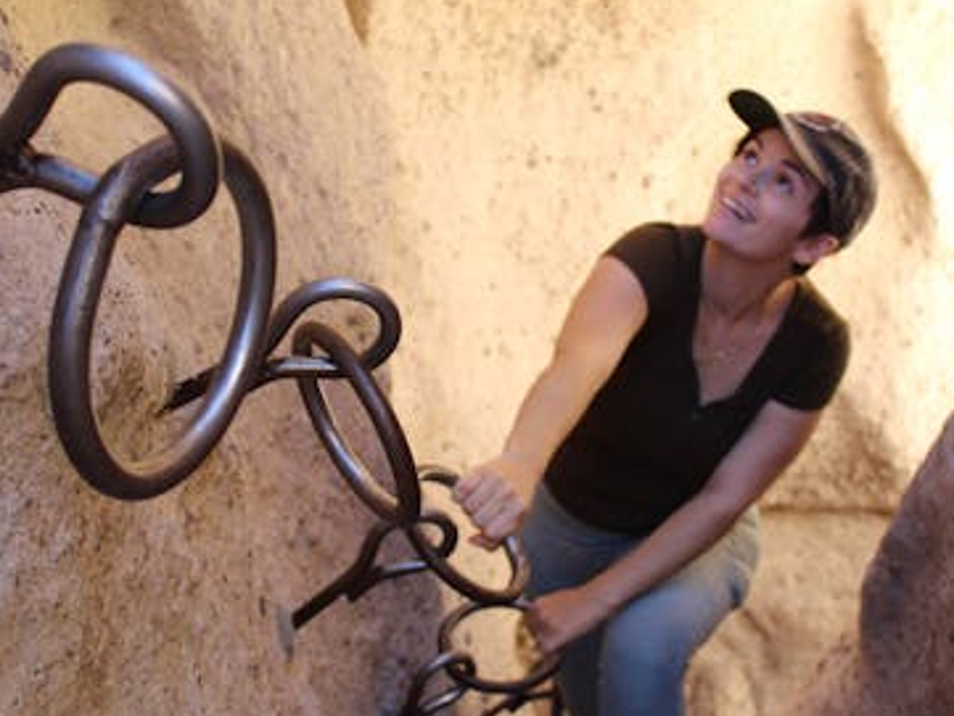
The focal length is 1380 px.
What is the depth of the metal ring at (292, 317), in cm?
91.4
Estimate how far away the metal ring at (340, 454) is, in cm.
93.5
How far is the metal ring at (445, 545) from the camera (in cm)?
108.4
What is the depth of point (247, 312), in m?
0.61
